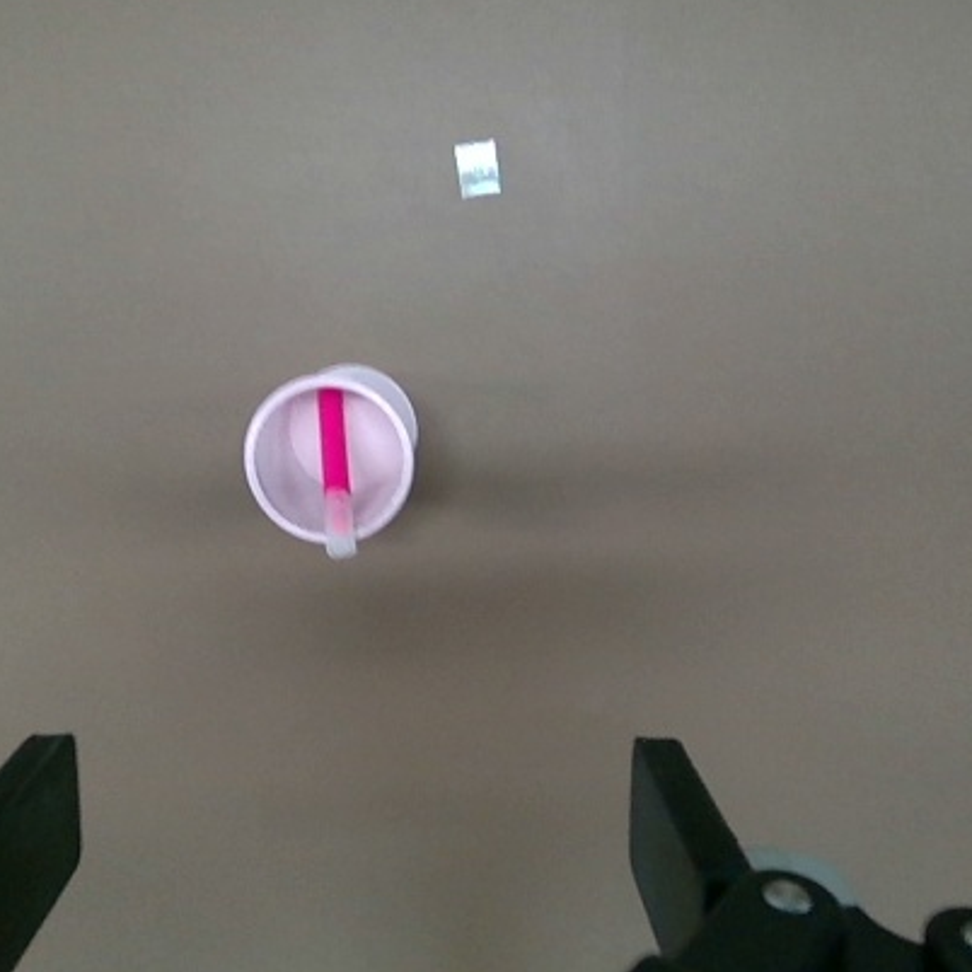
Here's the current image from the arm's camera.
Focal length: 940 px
What direction, left or right, puts the gripper in line with the pink marker?
Left

wrist cam says up or down from the gripper's centerline for the pink marker?
Up

How much approach distance remains between the fingertips and the pink marker? Report lengths in millimetres. No need to be exact.
389mm

